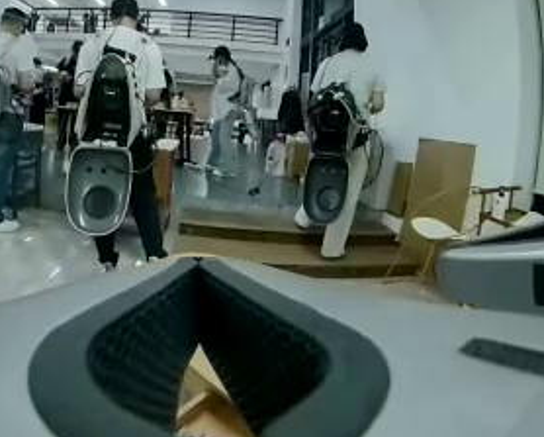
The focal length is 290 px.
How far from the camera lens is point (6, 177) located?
1637 millimetres

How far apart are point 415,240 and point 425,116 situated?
1.03 m

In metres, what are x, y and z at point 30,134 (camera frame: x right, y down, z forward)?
(-2.044, -0.593, 1.936)

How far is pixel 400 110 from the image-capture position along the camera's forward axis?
277.0 cm

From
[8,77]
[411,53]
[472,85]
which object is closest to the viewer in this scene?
[8,77]

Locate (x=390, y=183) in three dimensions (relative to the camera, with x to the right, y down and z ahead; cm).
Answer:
(115.9, -29.8, 294.9)

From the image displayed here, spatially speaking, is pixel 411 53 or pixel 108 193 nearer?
pixel 108 193

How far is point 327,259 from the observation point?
90.03 inches

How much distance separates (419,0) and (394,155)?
1.48 meters

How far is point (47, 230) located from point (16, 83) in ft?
3.84

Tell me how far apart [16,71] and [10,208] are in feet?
3.85

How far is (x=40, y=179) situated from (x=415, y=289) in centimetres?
325.8

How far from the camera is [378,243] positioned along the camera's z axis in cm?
265.7

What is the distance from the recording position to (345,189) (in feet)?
6.59

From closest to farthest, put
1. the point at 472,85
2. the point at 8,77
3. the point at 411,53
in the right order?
the point at 8,77
the point at 472,85
the point at 411,53

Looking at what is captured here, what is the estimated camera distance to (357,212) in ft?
9.98

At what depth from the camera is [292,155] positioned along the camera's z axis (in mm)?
3849

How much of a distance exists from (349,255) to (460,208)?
0.88 m

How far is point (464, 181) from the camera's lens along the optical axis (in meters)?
2.11

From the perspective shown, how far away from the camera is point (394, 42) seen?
2.68 metres

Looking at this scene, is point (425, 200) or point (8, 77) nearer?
point (8, 77)

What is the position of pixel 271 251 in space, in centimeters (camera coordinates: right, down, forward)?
(-0.5, 24.2, 226.1)
